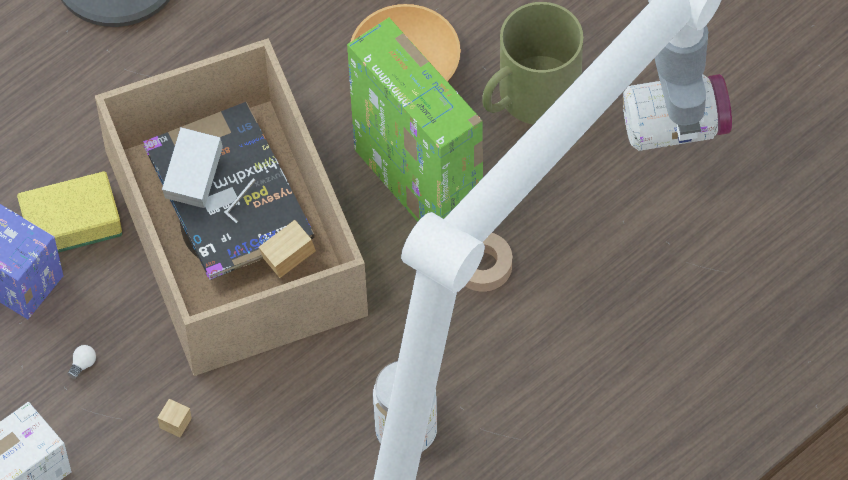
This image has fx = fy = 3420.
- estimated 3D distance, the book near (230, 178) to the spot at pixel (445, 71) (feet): 1.0
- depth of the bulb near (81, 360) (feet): 12.0
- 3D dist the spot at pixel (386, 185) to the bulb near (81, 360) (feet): 1.3
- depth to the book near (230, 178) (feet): 12.2
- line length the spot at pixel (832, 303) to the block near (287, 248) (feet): 1.9
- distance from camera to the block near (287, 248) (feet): 12.0
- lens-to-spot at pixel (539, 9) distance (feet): 12.4
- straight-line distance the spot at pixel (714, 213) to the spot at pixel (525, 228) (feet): 0.7
